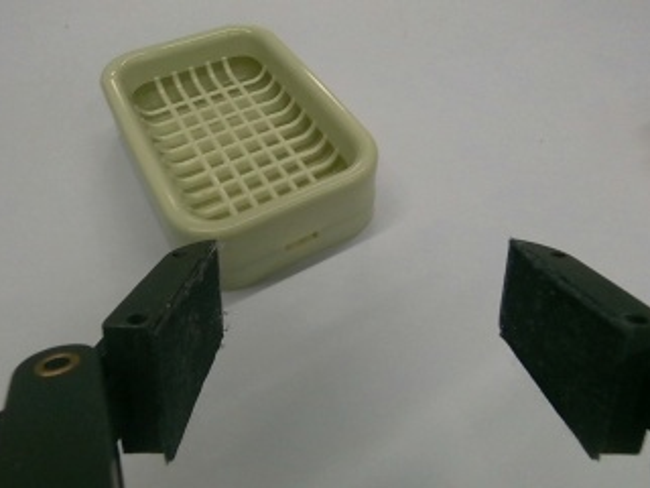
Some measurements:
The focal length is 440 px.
How far from the spot at pixel (41, 320) is the dish at (240, 143) in centimeters?
Answer:
10.4 cm
Determine whether the dish at (240, 143) is positioned at a distance of less than 10 cm from the camera. Yes or no?
Answer:
no
how far is the spot at pixel (133, 238) from the spot at pixel (149, 428) in real life
(Unit: centimeters)
Answer:
12.6 cm
Give me the depth of the spot at pixel (494, 49). (Unit: centimeters)
Answer:
27.2 cm
Please report the distance between the lens and the spot at pixel (198, 438). (Unit: centimeters)
Answer:
13.7 cm
Which is closer: the spot at pixel (547, 57), the spot at pixel (362, 137)?
Answer:
the spot at pixel (362, 137)
What's the z-distance of the spot at pixel (133, 238) from the camera in centimeters?
Answer:
18.0 cm
